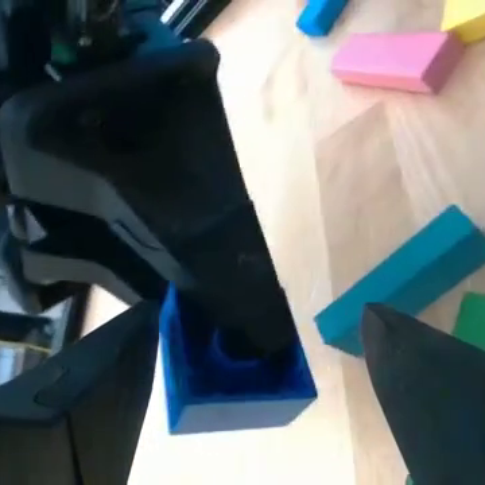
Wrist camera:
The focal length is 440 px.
Would the camera flash's light be stronger by the time it reached the teal bar @ 406,275 than at the blue block @ 231,375?
=> No.
After rotating the image 360 degrees, does the blue block @ 231,375 appear to the left of the teal bar @ 406,275?
=> Yes.
Would cropping away the right half of the photo leave the teal bar @ 406,275 in it?
=> No.
Making a collage where they overlap and the real depth order is kept, which of the blue block @ 231,375 or the teal bar @ 406,275 goes behind?
=> The teal bar.
